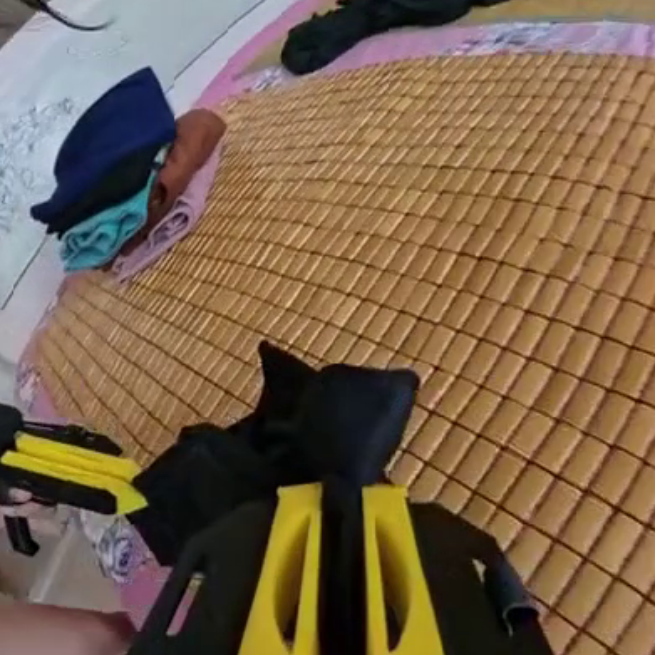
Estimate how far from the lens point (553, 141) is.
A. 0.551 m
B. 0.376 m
A
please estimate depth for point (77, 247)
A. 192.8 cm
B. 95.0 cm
B
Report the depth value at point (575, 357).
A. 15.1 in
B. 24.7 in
A
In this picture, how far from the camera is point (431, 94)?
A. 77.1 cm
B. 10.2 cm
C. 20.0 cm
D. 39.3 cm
A
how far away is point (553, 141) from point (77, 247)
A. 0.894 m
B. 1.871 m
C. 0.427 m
A
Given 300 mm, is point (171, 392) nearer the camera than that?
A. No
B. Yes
A
